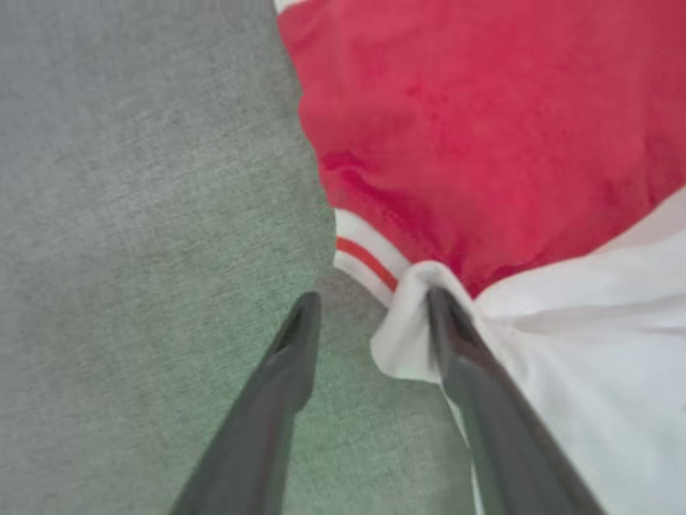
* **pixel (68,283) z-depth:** 13.8 cm.
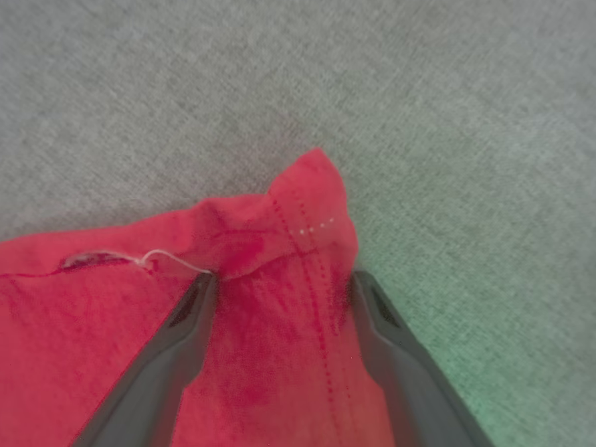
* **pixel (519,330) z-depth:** 11.4 cm.
